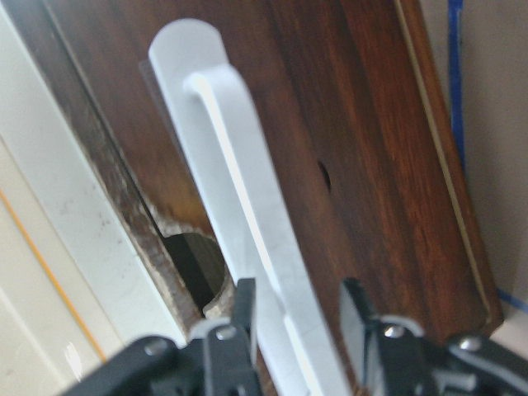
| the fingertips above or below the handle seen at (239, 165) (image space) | below |
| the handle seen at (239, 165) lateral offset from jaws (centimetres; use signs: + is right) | -2.4 |
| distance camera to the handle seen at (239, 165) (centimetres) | 15.6 |
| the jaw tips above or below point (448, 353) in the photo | above |
